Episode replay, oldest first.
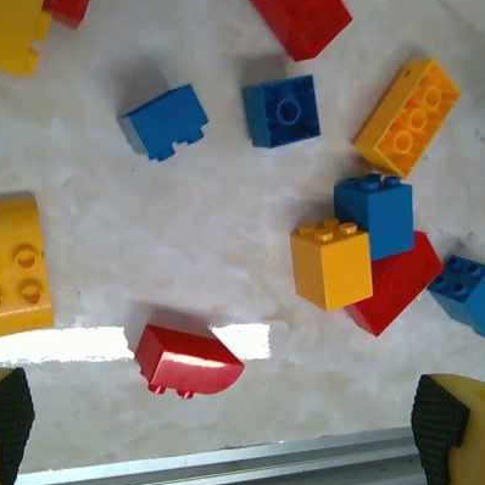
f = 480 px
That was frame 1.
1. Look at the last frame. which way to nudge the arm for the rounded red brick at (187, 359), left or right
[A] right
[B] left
[B] left
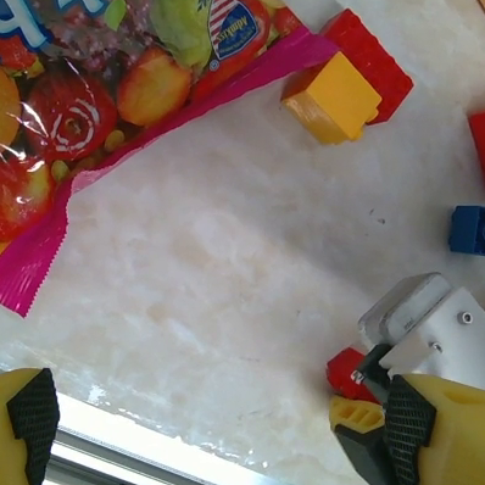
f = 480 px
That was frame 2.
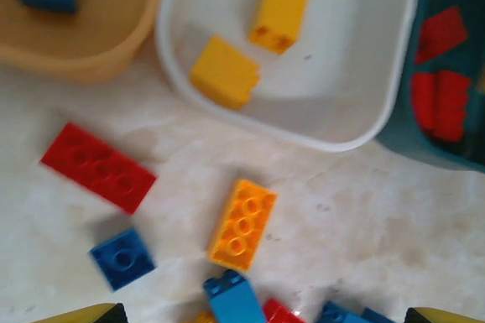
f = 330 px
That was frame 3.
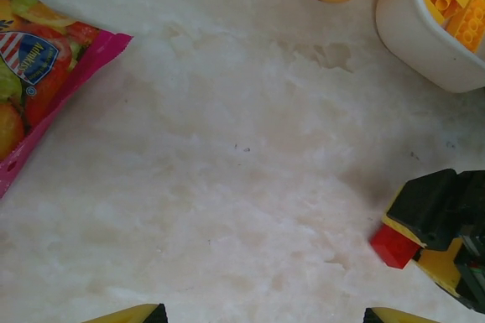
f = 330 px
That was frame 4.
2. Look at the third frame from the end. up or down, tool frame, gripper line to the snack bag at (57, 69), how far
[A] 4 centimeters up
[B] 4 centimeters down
[A] 4 centimeters up
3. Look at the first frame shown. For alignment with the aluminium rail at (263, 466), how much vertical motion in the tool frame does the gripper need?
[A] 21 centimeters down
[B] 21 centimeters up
[A] 21 centimeters down
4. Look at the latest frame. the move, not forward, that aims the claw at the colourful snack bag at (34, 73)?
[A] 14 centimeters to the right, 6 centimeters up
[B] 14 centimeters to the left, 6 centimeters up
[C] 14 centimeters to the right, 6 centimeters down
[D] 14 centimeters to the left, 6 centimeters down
[B] 14 centimeters to the left, 6 centimeters up
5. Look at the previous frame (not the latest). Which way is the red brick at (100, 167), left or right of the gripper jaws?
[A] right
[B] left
[B] left
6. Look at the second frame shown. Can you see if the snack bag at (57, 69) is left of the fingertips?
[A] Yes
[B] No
[A] Yes
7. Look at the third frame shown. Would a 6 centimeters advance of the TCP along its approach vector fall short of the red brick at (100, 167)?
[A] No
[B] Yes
[B] Yes
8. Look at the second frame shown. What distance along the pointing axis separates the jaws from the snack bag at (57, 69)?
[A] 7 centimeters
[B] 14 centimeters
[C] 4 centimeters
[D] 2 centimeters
[B] 14 centimeters
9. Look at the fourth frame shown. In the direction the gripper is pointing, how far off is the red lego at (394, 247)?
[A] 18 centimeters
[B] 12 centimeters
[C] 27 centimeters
[A] 18 centimeters
